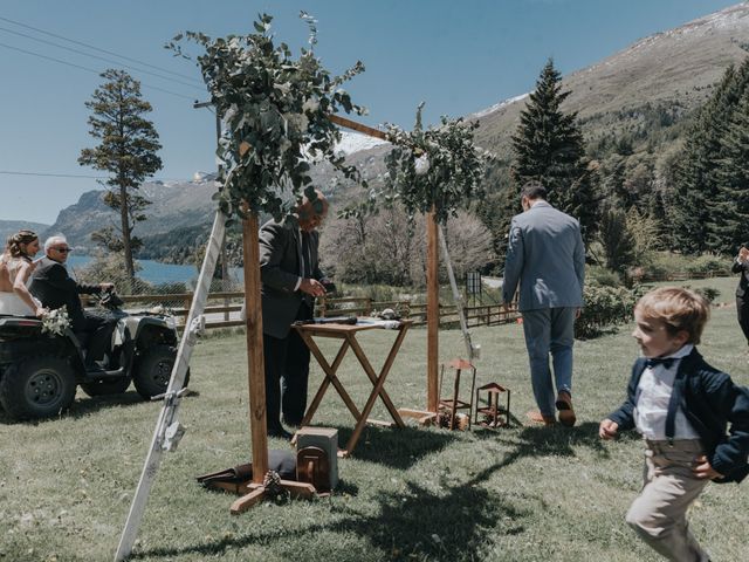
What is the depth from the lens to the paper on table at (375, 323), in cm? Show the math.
Edges: (357, 320), (399, 325)
Real size across the view ~ 33.6 cm
Apparent size = sqrt((399 - 357)**2 + (325 - 320)**2) = 42 px
Focal length ~ 560 px
Distance = focal length * real size / apparent size = 560 * 33.6 / 42 = 448.0 cm
